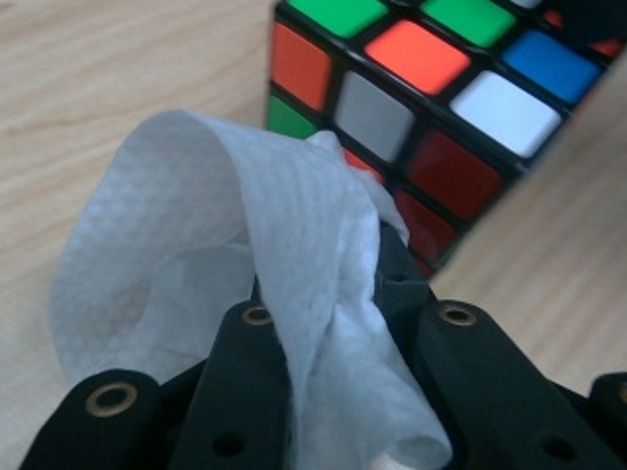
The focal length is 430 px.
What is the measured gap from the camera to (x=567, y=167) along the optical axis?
149 mm

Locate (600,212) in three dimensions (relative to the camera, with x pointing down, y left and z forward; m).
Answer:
(-0.007, -0.093, 0.141)

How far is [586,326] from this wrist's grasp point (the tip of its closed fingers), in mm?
74

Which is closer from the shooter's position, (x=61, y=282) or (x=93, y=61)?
(x=61, y=282)

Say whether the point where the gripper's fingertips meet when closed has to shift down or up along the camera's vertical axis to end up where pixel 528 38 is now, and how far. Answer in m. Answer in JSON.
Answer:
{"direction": "up", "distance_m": 0.046}

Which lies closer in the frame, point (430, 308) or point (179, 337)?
point (430, 308)

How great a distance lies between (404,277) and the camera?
79 millimetres

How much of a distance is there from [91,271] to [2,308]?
2.8 centimetres

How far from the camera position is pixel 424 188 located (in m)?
0.085

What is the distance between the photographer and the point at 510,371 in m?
0.059

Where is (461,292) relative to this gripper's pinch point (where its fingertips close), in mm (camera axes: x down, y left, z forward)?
(8, -37, 6)

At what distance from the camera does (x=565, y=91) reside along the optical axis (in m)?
0.077

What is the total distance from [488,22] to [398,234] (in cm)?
4.5

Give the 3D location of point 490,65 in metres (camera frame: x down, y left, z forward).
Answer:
(-0.031, -0.032, 0.079)

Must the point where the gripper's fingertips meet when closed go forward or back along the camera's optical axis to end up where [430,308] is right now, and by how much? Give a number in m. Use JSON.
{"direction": "back", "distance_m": 0.038}

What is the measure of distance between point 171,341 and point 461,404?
0.067 meters

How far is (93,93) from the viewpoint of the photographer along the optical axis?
0.135 metres

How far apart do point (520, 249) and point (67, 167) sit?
0.446ft

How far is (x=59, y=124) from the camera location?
0.418 feet

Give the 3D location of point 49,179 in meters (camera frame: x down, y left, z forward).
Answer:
(-0.016, 0.076, 0.118)

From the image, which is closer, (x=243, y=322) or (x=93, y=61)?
(x=243, y=322)

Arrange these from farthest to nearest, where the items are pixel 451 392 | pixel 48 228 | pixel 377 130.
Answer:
pixel 48 228 → pixel 377 130 → pixel 451 392

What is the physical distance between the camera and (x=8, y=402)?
0.297 ft

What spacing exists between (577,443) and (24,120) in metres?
0.153

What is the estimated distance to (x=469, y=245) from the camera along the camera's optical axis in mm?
128

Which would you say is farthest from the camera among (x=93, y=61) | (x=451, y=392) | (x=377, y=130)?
(x=93, y=61)

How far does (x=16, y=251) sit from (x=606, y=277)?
0.544ft
